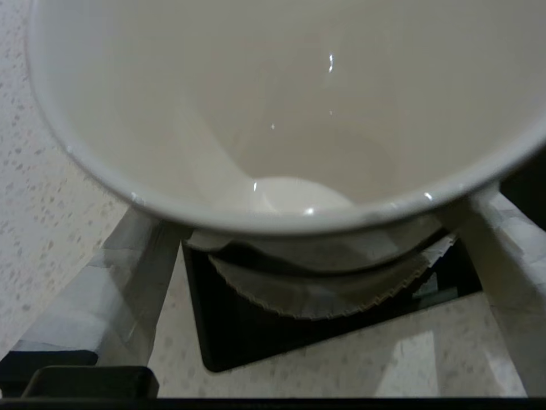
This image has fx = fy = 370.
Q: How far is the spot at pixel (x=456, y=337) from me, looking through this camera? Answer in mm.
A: 131
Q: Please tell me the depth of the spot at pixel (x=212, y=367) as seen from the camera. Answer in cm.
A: 14.5
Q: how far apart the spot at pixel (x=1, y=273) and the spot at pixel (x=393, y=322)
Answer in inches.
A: 7.1
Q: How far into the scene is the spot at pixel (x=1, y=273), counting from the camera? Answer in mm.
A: 179
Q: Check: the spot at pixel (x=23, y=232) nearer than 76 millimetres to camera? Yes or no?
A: No.
